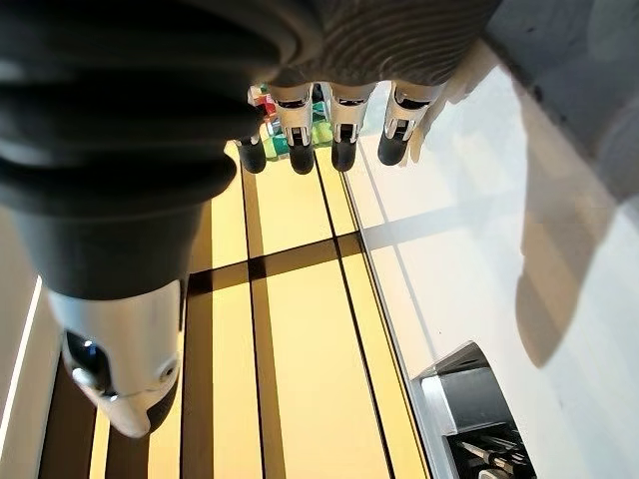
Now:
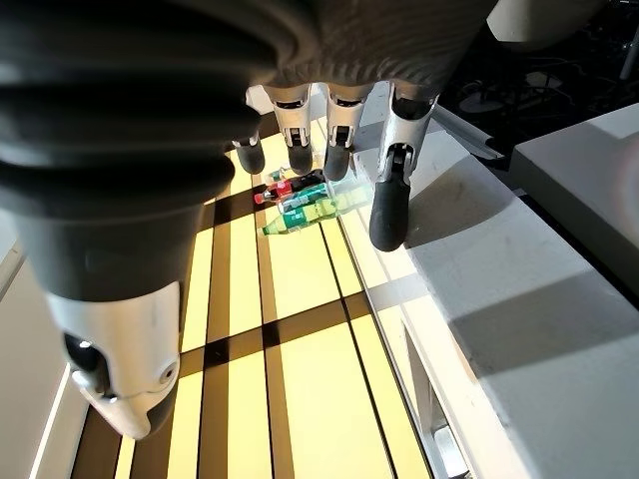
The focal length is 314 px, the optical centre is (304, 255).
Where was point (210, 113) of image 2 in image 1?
on the gripper
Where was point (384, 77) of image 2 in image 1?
on the gripper
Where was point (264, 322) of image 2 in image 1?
[250, 257]
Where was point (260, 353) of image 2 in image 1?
[245, 285]
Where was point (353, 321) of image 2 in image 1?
[344, 259]
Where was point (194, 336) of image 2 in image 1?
hidden
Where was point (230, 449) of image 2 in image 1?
[216, 374]
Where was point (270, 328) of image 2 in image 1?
[256, 262]
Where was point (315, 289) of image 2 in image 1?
[305, 226]
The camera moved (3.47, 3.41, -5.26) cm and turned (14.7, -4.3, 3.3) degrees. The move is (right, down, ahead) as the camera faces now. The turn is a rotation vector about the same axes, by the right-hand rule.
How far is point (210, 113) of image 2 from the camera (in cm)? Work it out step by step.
Same point in image 1: it moves with the camera, so can't triangulate
Depth by eye ≈ 5.8 cm
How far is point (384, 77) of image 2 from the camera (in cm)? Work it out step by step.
Same point in image 1: it moves with the camera, so can't triangulate
Depth by eye ≈ 8.3 cm
